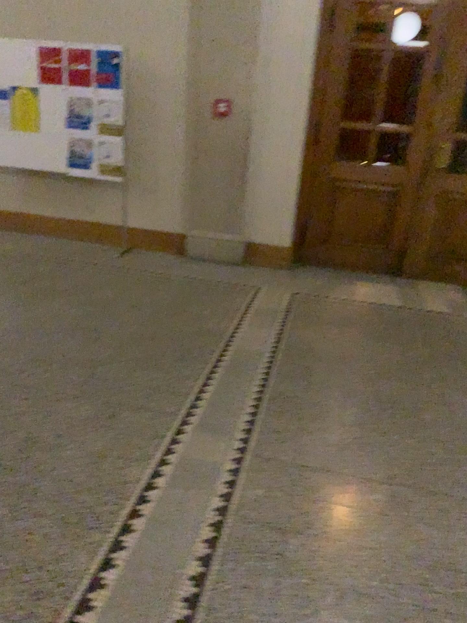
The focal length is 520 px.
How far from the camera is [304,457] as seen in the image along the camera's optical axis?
2338mm

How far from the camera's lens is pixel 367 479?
7.29 feet

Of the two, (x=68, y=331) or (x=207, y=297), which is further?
(x=207, y=297)

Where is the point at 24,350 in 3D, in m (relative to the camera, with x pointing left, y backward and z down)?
(1.24, -3.08, 0.27)

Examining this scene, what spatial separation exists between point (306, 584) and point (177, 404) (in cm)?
119

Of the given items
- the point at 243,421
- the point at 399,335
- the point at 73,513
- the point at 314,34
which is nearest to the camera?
the point at 73,513

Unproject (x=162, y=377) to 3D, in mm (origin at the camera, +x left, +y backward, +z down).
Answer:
(397, -2939, 414)

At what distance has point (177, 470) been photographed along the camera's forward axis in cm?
219

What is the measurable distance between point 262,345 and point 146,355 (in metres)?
0.79

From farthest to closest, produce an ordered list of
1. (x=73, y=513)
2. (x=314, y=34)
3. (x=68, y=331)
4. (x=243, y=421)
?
(x=314, y=34)
(x=68, y=331)
(x=243, y=421)
(x=73, y=513)

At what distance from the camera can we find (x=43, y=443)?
7.45 feet

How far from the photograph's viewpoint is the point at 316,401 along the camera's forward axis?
283 cm

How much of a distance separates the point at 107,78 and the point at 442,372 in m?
3.94

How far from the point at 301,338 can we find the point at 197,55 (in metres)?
2.89

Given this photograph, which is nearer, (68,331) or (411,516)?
(411,516)

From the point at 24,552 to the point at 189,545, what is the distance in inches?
21.7

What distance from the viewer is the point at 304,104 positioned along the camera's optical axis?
15.9ft

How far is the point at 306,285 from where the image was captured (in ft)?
16.0

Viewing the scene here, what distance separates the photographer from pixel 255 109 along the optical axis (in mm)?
4914

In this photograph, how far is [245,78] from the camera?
4805mm

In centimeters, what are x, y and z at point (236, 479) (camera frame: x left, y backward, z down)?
(-1, -216, 73)

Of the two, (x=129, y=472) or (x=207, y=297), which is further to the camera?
(x=207, y=297)

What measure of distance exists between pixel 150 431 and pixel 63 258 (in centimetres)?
295
